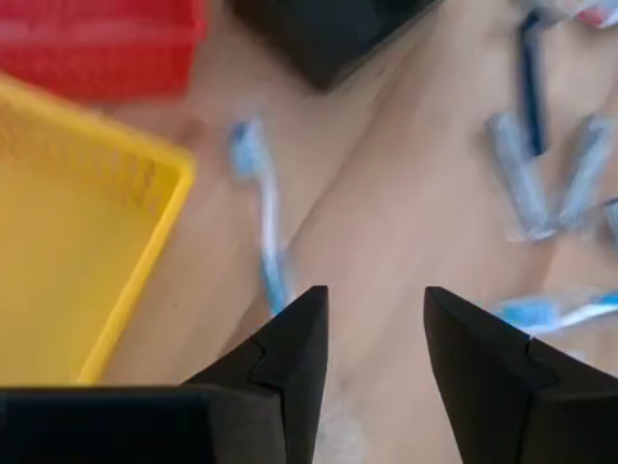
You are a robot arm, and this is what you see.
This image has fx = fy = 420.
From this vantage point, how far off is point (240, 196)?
~22.0 centimetres
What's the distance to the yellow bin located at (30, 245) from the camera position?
~19.5 centimetres
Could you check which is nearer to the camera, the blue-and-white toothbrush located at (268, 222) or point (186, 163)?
point (186, 163)
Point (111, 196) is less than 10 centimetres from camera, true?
no
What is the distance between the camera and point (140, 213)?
~20.7 centimetres
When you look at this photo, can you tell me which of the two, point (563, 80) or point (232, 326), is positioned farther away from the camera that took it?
point (563, 80)
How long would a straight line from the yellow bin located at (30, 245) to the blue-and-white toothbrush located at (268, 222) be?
~10.7 centimetres
